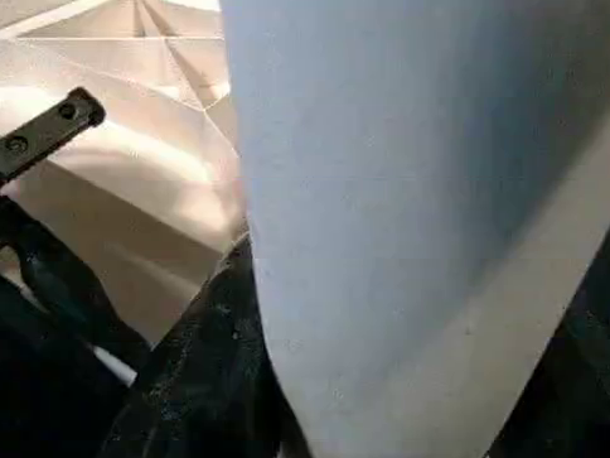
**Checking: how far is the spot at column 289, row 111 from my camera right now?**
4.9 centimetres

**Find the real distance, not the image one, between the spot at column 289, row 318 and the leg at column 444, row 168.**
3.0 centimetres

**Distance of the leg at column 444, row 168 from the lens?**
4.7 centimetres

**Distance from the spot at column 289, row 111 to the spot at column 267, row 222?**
1.6 centimetres

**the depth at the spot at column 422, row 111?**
4.5 centimetres

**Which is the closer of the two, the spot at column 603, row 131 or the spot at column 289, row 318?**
The spot at column 603, row 131

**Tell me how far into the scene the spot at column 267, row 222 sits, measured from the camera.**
6.1 centimetres

